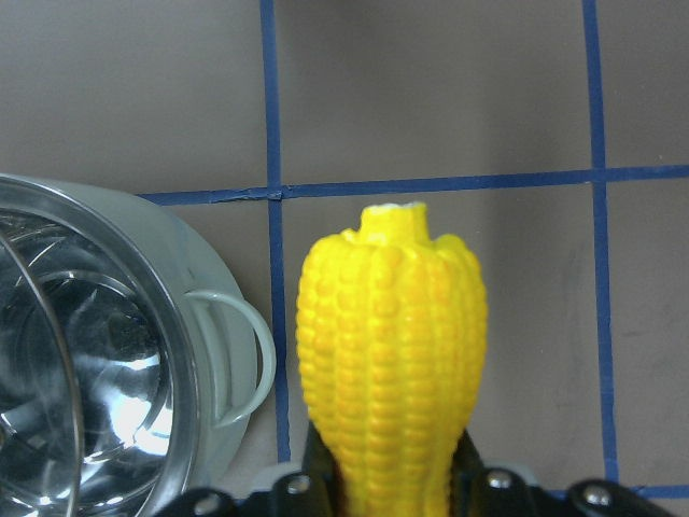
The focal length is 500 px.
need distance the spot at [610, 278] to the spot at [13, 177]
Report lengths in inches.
15.1 in
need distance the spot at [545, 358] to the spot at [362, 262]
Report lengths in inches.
11.3 in
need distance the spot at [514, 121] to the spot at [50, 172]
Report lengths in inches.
13.9 in
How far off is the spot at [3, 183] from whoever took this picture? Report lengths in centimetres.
25.3 cm
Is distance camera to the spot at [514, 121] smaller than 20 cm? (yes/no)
no
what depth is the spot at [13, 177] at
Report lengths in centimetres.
25.2 cm
